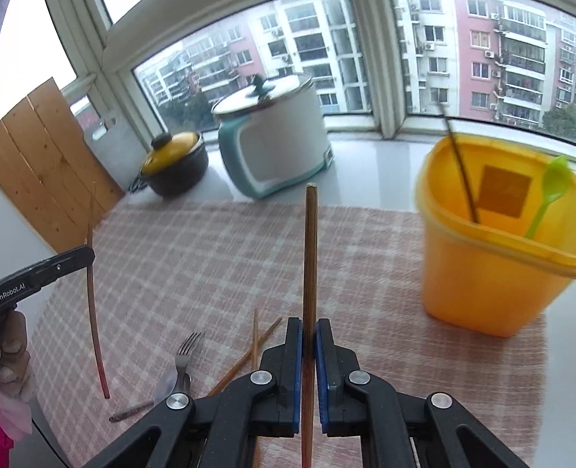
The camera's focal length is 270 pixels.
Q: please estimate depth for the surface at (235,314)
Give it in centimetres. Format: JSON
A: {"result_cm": 30}
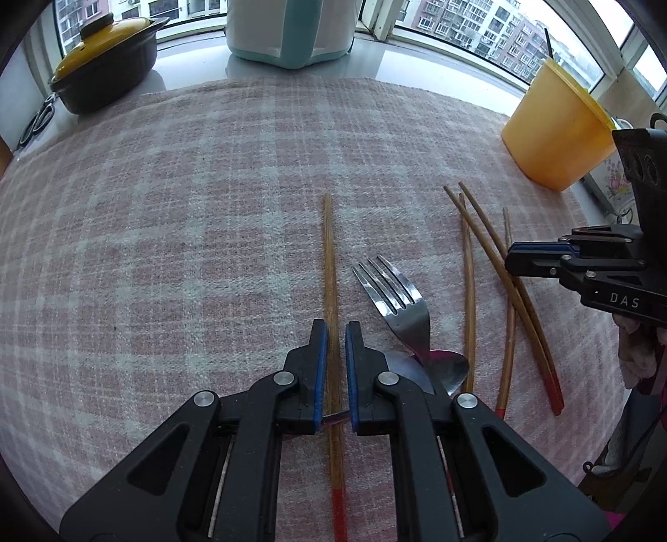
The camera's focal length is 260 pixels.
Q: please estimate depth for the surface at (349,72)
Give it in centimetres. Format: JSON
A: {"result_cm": 25}
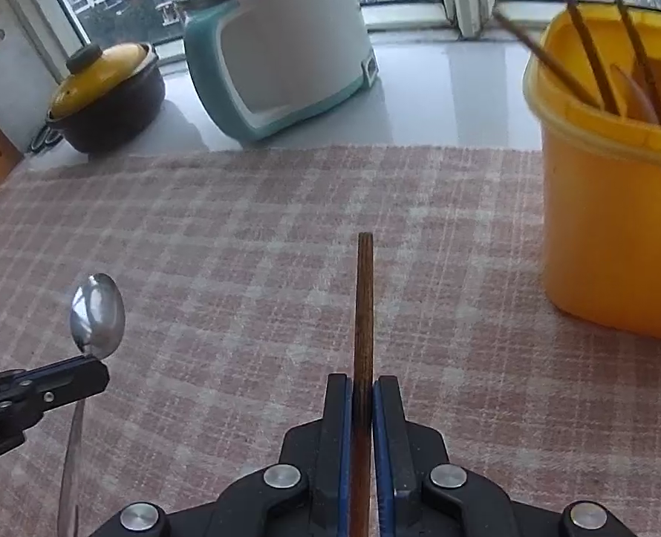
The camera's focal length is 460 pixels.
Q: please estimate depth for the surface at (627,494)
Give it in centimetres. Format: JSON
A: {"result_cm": 17}
